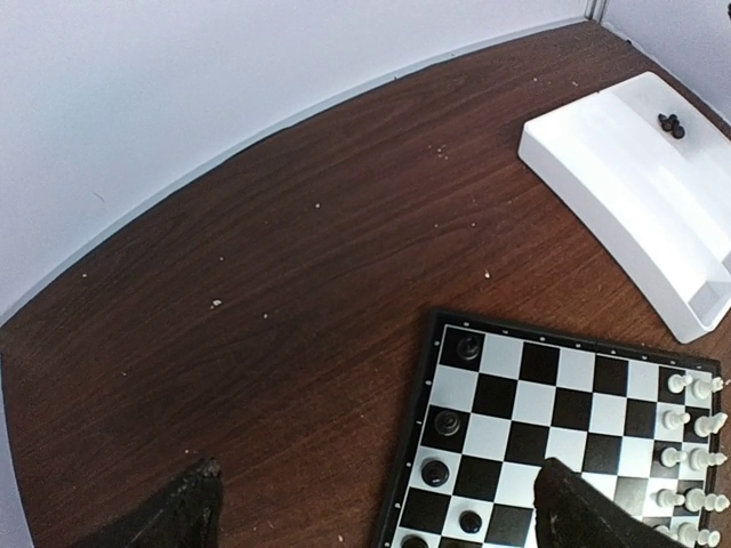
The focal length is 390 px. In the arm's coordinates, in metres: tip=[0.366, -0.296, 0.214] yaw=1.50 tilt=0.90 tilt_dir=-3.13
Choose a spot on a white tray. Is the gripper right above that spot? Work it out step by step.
White tray: at (651, 193)
Going straight down, the gripper lands at: (404, 473)
Error right in the image ≈ 0.286 m
Error up in the image ≈ 0.253 m
Image right, in the arm's axes = (cos(yaw), sin(yaw)) = (cos(1.50), sin(1.50)) = (0.071, 0.997)
Image up, in the arm's axes = (-sin(yaw), cos(yaw)) = (-0.997, 0.071)
Move = error right * image right + error up * image up = 0.286 * (0.071, 0.997) + 0.253 * (-0.997, 0.071) = (-0.232, 0.303) m
New position = tip + move = (0.366, -0.296) + (-0.232, 0.303) = (0.134, 0.007) m
Distance to move = sqrt((-0.232)^2 + 0.303^2) = 0.382 m
Lined up (within 0.02 m)? 0.382 >= 0.02, so no
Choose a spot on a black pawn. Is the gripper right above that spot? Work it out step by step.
Black pawn: at (435, 473)
Going straight down, the gripper lands at: (404, 473)
Error right in the image ≈ 0.023 m
Error up in the image ≈ 0.000 m
Image right, in the arm's axes = (cos(yaw), sin(yaw)) = (cos(1.50), sin(1.50)) = (0.071, 0.997)
Image up, in the arm's axes = (-sin(yaw), cos(yaw)) = (-0.997, 0.071)
Move = error right * image right + error up * image up = 0.023 * (0.071, 0.997) + 0.000 * (-0.997, 0.071) = (0.002, 0.023) m
New position = tip + move = (0.366, -0.296) + (0.002, 0.023) = (0.368, -0.273) m
Distance to move = sqrt(0.002^2 + 0.023^2) = 0.023 m
Lined up (within 0.02 m)? 0.023 >= 0.02, so no
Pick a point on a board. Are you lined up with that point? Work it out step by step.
Board: at (533, 394)
Going straight down, the gripper lands at: (404, 473)
Error right in the image ≈ 0.100 m
Error up in the image ≈ 0.053 m
Image right, in the arm's axes = (cos(yaw), sin(yaw)) = (cos(1.50), sin(1.50)) = (0.071, 0.997)
Image up, in the arm's axes = (-sin(yaw), cos(yaw)) = (-0.997, 0.071)
Move = error right * image right + error up * image up = 0.100 * (0.071, 0.997) + 0.053 * (-0.997, 0.071) = (-0.046, 0.103) m
New position = tip + move = (0.366, -0.296) + (-0.046, 0.103) = (0.320, -0.193) m
Distance to move = sqrt((-0.046)^2 + 0.103^2) = 0.113 m
Lined up (within 0.02 m)? 0.113 >= 0.02, so no
